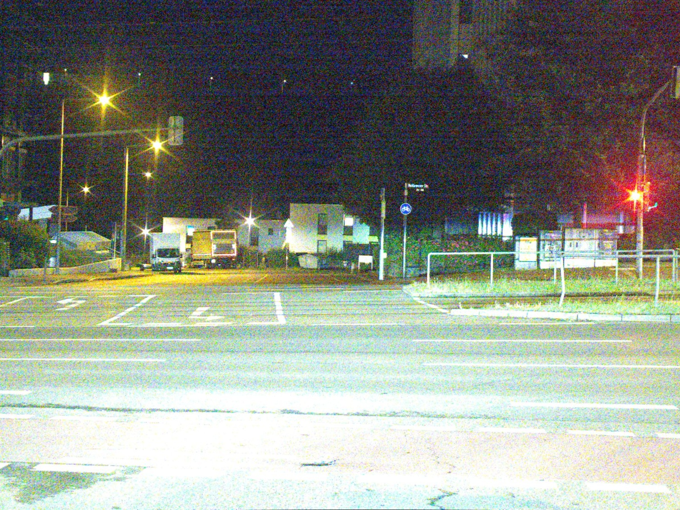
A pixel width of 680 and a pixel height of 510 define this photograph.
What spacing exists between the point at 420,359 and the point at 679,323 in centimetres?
677

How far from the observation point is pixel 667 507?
28.3 feet

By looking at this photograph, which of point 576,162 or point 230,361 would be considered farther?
point 576,162

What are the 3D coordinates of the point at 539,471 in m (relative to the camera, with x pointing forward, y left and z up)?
(9.73, -1.34, -1.44)

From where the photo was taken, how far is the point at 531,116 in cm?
5110

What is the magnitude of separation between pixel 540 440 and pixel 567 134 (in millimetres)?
40356

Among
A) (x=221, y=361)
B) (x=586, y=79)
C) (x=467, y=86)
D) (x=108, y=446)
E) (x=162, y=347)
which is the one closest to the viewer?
(x=108, y=446)

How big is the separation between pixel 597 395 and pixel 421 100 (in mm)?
45160

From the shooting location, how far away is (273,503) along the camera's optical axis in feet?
27.6

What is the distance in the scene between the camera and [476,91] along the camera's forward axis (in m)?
59.0

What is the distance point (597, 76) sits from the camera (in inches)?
2484

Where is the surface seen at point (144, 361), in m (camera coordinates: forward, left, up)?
(17.14, 2.30, -1.25)

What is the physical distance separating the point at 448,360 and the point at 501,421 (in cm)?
509

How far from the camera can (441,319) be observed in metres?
24.9

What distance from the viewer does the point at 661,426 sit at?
12339mm

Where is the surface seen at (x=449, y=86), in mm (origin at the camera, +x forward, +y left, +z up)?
(59095, -4430, 6780)

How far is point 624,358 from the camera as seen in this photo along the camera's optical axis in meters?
18.1

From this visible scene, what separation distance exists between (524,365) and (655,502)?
8546mm

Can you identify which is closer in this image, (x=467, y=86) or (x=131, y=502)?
(x=131, y=502)

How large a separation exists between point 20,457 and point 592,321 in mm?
15107

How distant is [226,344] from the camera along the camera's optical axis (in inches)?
785

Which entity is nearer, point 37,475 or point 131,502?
point 131,502

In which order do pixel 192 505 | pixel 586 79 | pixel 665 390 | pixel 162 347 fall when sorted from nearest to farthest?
pixel 192 505, pixel 665 390, pixel 162 347, pixel 586 79
